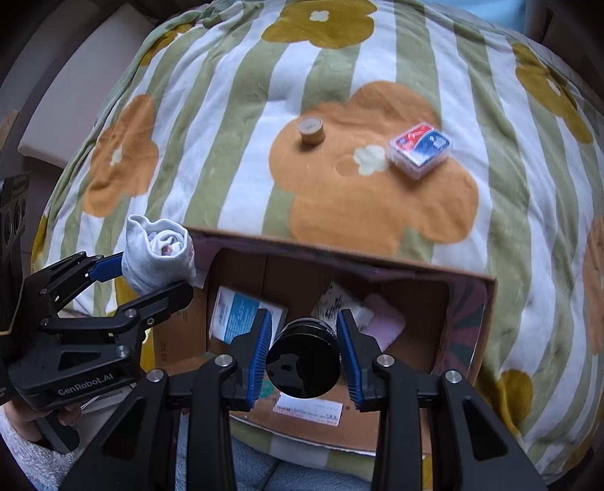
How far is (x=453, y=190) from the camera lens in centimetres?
21.8

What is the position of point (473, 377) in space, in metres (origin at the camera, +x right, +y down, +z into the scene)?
(0.139, 0.098, 0.129)

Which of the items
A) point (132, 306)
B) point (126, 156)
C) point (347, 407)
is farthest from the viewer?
point (126, 156)

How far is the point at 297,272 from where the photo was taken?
0.256 meters

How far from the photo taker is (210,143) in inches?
12.51

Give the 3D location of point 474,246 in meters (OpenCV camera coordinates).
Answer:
(0.190, -0.011, 0.203)

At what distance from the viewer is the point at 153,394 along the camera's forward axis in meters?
0.051

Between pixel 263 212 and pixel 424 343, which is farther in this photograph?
pixel 263 212

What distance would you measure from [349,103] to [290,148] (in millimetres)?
111

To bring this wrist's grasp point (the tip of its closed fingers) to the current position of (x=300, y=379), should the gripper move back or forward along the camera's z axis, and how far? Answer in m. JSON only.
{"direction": "back", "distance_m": 0.028}

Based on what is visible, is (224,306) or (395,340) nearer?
(395,340)

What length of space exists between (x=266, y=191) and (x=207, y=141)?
15.5 cm

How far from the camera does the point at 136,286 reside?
5.57 inches

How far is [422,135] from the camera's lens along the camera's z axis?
21.8 centimetres

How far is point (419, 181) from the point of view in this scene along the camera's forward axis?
233mm

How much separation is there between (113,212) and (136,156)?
13.3cm

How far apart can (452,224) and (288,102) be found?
284 millimetres

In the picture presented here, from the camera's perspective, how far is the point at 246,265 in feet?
0.889

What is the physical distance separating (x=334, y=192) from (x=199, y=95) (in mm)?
329

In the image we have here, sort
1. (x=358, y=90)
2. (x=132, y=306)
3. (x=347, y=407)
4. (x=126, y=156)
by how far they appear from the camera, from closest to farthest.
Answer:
(x=132, y=306) → (x=347, y=407) → (x=358, y=90) → (x=126, y=156)

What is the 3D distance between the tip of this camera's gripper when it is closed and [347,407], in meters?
0.138

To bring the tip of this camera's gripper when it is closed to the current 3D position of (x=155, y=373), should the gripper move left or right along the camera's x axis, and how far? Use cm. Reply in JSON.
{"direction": "left", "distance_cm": 5.2}

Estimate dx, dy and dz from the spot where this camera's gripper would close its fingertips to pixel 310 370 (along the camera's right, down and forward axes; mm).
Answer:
(3, 18, -29)

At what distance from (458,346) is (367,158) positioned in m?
0.231

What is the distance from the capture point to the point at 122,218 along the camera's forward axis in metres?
0.375

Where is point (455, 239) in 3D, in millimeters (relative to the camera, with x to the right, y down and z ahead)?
(168, -19, 212)

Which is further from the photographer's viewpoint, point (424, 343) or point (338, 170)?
point (338, 170)
